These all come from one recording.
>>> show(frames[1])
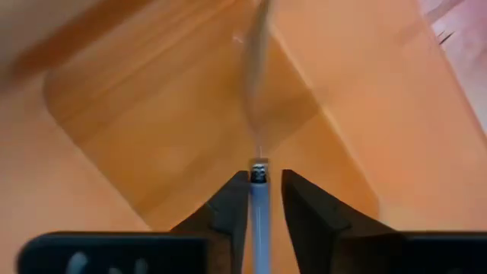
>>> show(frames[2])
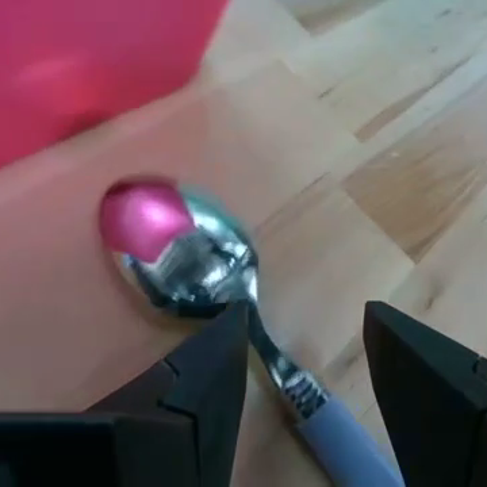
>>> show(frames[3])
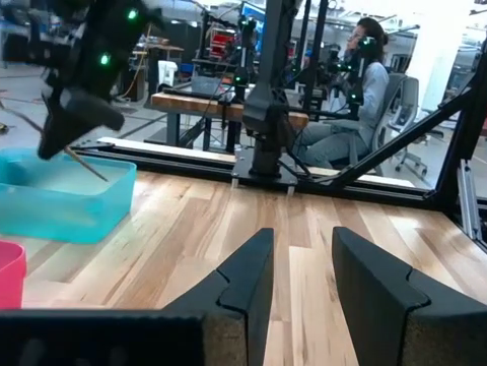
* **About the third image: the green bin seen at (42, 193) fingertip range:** 372 millimetres.
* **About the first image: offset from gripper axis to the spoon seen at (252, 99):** 7 millimetres to the left, then 32 millimetres up.
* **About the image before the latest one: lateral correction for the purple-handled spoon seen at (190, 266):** Left.
